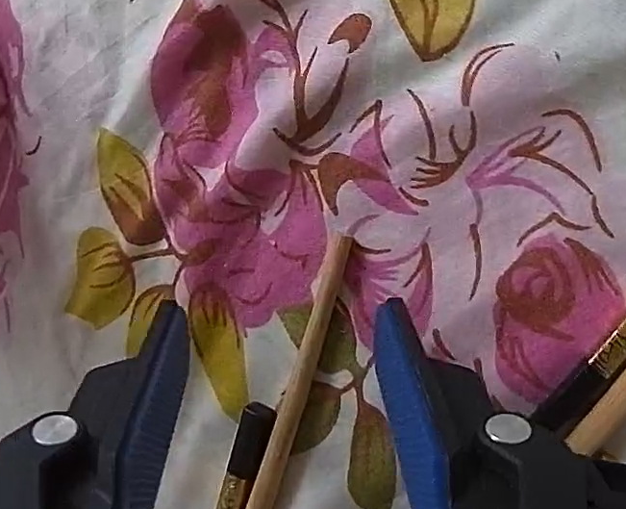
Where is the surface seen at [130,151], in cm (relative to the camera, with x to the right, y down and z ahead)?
(-5.3, -2.9, 16.3)

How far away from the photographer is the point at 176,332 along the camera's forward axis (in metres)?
0.111

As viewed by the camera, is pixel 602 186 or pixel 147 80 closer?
pixel 602 186

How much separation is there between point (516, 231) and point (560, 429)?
0.046 meters

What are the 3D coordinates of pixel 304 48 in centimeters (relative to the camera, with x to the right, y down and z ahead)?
(-0.2, -5.1, 14.1)

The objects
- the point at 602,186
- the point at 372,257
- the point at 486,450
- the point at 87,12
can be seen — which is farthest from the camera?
the point at 87,12

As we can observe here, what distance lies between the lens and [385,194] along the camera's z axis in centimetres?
13.7

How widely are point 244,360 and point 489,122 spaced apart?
0.085m

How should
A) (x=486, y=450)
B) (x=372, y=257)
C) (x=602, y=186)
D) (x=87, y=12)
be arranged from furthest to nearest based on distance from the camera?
(x=87, y=12)
(x=372, y=257)
(x=602, y=186)
(x=486, y=450)

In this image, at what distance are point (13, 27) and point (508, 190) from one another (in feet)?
0.568

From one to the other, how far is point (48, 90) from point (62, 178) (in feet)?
0.099

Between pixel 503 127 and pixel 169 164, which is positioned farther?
pixel 169 164

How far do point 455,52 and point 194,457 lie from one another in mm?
129

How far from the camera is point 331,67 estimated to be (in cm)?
13.6

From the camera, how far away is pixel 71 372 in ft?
0.589

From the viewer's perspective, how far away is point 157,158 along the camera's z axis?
160 mm

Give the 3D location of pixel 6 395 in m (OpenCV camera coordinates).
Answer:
(-0.111, 0.055, 0.194)

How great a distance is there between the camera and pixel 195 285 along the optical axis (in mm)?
155

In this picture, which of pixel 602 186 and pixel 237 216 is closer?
pixel 602 186

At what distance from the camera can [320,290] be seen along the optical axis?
0.142 meters

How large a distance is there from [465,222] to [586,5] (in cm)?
5.7

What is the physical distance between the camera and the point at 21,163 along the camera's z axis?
0.182m

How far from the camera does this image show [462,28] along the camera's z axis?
126 mm
